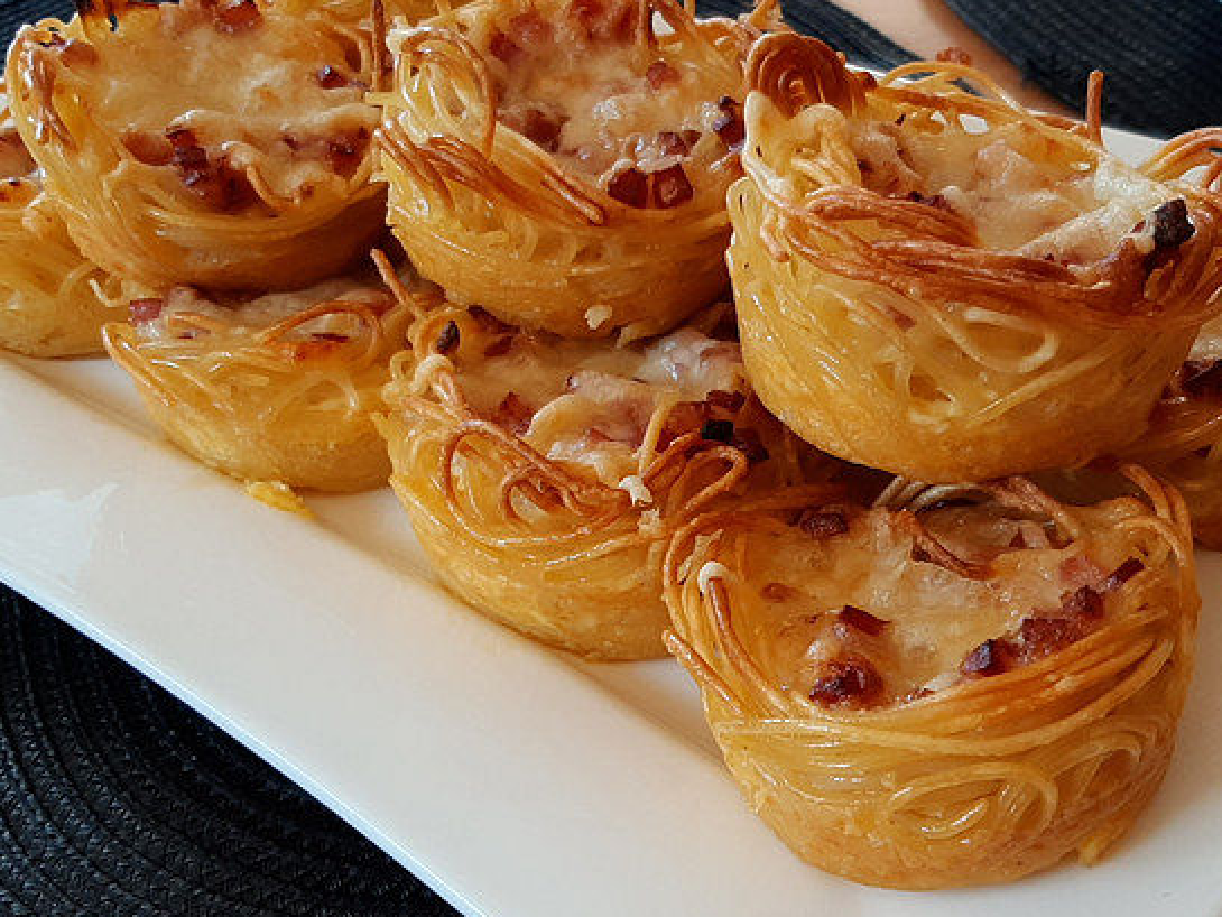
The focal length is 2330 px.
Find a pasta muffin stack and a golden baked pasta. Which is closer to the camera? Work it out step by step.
Pasta muffin stack: at (691, 337), depth: about 39.9 cm
Golden baked pasta: at (940, 671), depth: about 33.7 cm
Depths: 33.7 < 39.9
Closer: golden baked pasta
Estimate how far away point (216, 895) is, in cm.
37.4
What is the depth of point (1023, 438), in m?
0.348
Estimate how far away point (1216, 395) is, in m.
0.381
